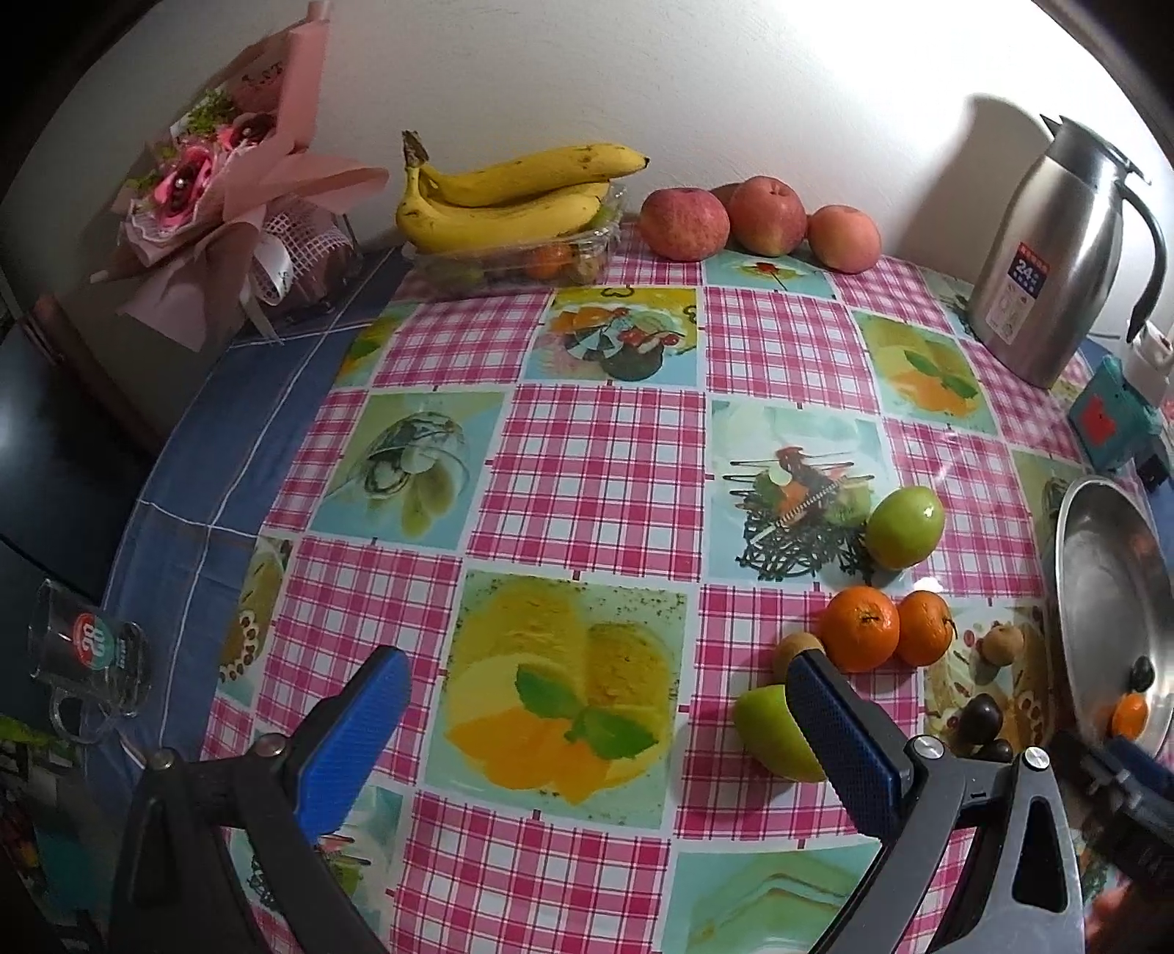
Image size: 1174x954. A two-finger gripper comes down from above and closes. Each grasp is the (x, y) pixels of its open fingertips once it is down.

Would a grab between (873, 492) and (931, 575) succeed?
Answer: Yes

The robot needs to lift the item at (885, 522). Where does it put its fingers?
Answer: [[862, 498], [928, 580]]

